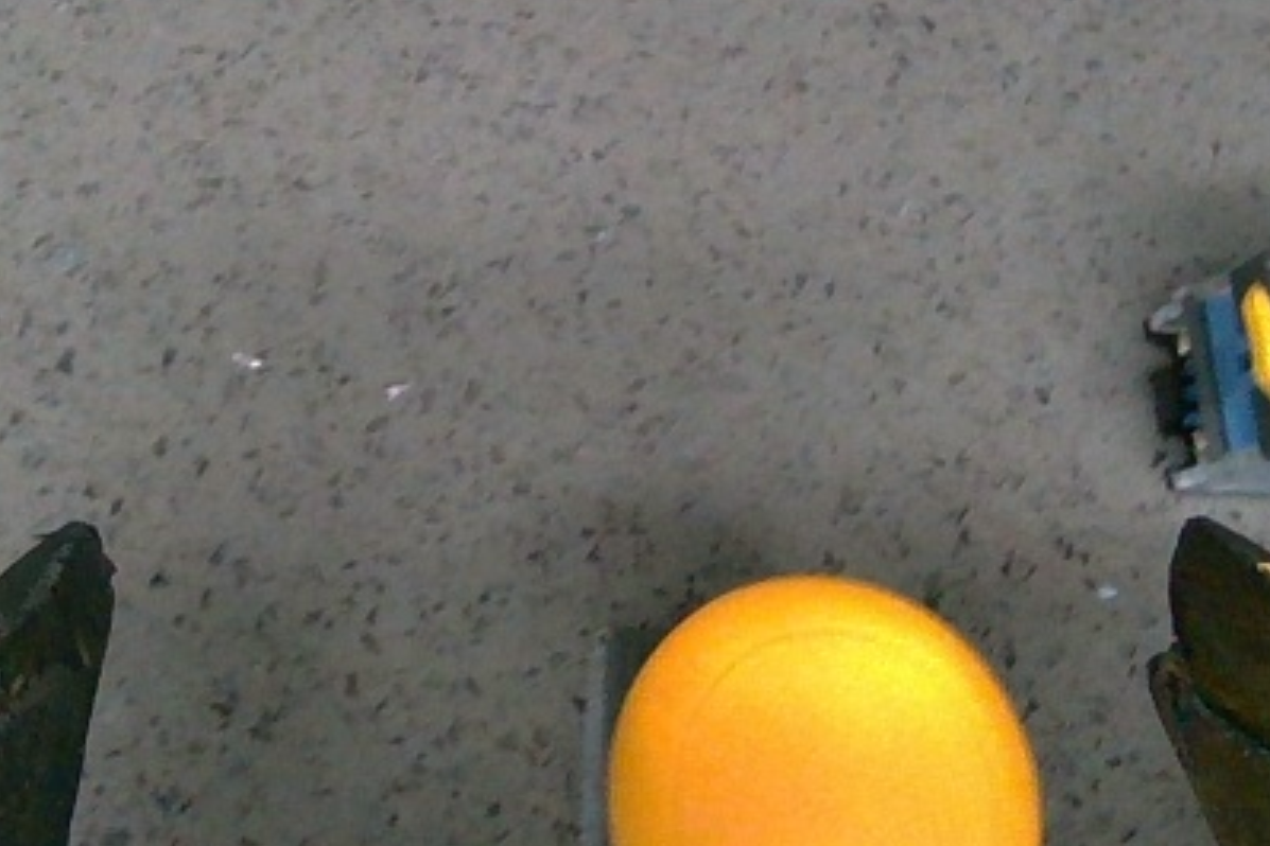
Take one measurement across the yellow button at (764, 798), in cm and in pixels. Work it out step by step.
Actual size ≈ 3.7 cm
Edge pixels: (609, 798), (1042, 798)
Apparent size = 1042 - 609 = 433 px
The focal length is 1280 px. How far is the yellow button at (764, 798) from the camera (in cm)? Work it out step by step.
Depth = focal length * actual size / apparent size = 1280 * 3.7 / 433 = 10.9 cm
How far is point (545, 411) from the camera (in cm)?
19.1
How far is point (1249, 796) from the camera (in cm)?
8.8
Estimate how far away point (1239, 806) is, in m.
0.09
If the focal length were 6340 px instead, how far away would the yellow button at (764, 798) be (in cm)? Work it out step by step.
Depth = focal length * actual size / apparent size = 6340 * 3.7 / 433 = 54.2 cm
